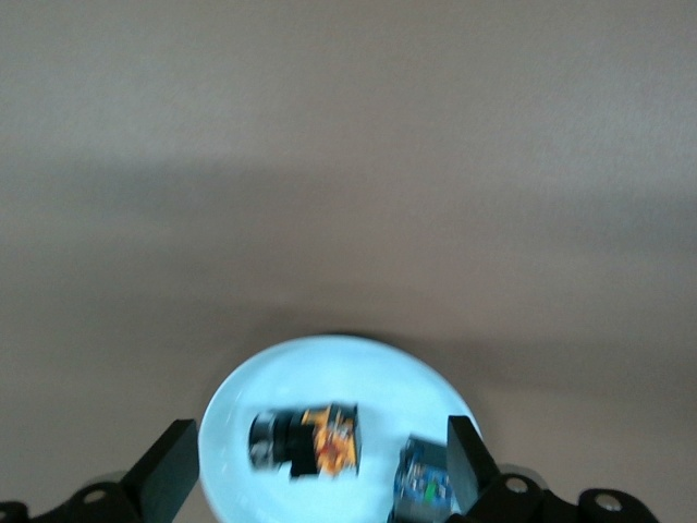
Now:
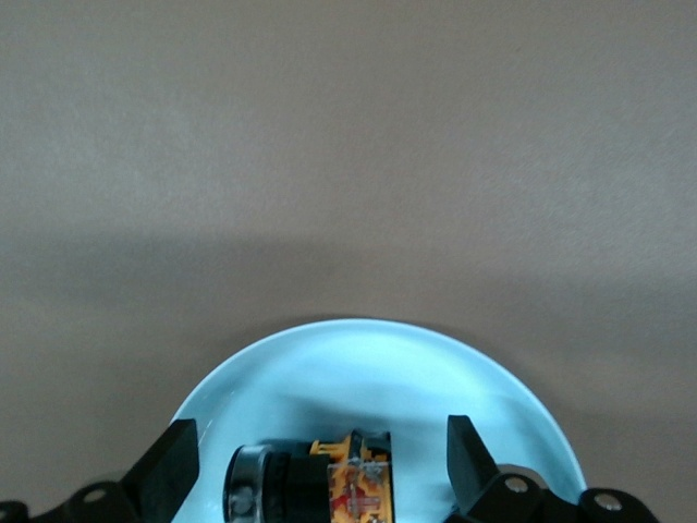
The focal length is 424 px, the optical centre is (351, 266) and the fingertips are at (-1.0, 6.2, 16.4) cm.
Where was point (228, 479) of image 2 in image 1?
[250, 436]
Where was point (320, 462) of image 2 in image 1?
[308, 426]
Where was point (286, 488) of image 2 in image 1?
[288, 442]
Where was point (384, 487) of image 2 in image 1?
[350, 442]
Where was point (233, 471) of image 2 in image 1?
[253, 431]
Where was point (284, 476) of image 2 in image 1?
[286, 435]
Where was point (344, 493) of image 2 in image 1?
[325, 445]
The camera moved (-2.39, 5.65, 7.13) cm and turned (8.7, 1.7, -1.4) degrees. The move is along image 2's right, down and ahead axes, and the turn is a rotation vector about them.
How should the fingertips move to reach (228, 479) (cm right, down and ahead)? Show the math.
Match in image 1: (250, 436)
Lens distortion: small
Corrected for the turn = (250, 436) rotated by (-8.7, -1.7, 1.4) degrees = (223, 515)
Disparity in y = 515 - 479 = 36 px
Pixels from centre = 515 - 266 = 249 px
Depth = (focal length × move down - pixels from centre × move ahead) / disparity = (424 × 5.65 - 249 × 7.13) / 36 = (2395.6 - 1775.37) / 36 = 620.23 / 36 = 17.2 cm
Right of the camera ≈ -5.1 cm
Down from the camera ≈ 8.8 cm
From the fingertips = (right, down, depth) - fingertips = (-5.1, 8.8, 17.2) - (-1.0, 6.2, 16.4) = (-4.1, 2.6, 0.8) cm
Between the fingers? no
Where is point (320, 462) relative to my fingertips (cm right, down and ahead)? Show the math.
Match in image 1: (308, 426)
Lens distortion: small
Corrected for the turn = (308, 426) rotated by (-8.7, -1.7, 1.4) degrees = (287, 504)
Disparity in y = 504 - 462 = 42 px
Pixels from centre = 504 - 266 = 238 px
Depth = (focal length × move down - pixels from centre × move ahead) / disparity = (424 × 5.65 - 238 × 7.13) / 42 = (2395.6 - 1696.94) / 42 = 698.66 / 42 = 16.6 cm
Right of the camera = (x - centre x) × depth / focal length = (320 - 351) × 16.6 / 424 = -1.2 cm
Down from the camera = (y - centre y) × depth / focal length = (462 - 266) × 16.6 / 424 = 7.7 cm
From the fingertips = (right, down, depth) - fingertips = (-1.2, 7.7, 16.6) - (-1.0, 6.2, 16.4) = (-0.2, 1.5, 0.2) cm
Between the fingers? maybe
